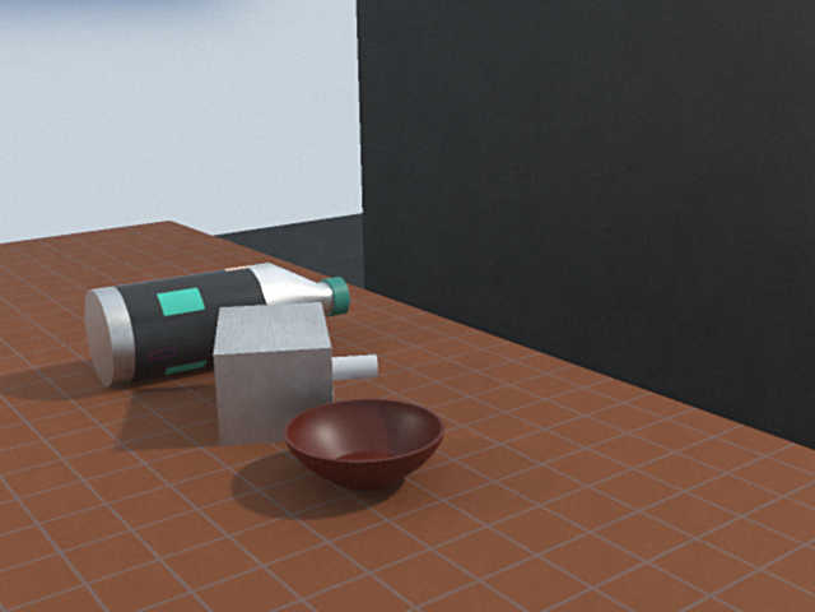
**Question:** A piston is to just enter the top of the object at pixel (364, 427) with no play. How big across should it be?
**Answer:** 3.3 inches

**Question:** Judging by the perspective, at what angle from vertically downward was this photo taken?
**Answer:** 74°

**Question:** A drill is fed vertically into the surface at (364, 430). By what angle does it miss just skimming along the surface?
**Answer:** 45°

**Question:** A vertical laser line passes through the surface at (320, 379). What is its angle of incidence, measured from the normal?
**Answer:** 90°

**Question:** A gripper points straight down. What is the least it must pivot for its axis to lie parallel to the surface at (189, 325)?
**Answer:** 13°

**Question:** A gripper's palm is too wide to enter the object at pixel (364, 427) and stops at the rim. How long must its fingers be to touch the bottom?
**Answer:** 1.0 inches

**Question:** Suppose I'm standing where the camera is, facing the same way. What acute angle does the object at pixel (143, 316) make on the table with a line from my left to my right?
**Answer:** 32°

